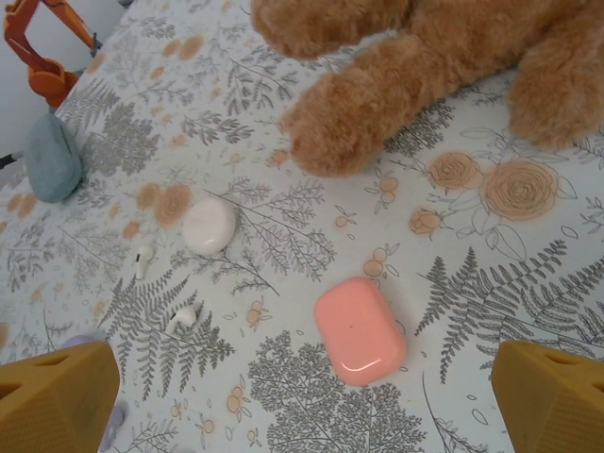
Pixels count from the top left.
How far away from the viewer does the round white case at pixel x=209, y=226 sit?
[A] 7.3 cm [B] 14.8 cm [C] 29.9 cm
[C] 29.9 cm
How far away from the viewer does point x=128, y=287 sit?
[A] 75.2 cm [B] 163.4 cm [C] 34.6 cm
[C] 34.6 cm
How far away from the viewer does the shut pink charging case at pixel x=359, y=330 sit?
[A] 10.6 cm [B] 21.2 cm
[B] 21.2 cm
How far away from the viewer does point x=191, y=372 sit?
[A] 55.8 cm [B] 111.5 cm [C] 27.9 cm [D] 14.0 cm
[C] 27.9 cm
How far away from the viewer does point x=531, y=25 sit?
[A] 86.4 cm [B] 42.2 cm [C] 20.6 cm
[C] 20.6 cm
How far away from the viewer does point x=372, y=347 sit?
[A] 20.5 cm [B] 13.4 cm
[A] 20.5 cm
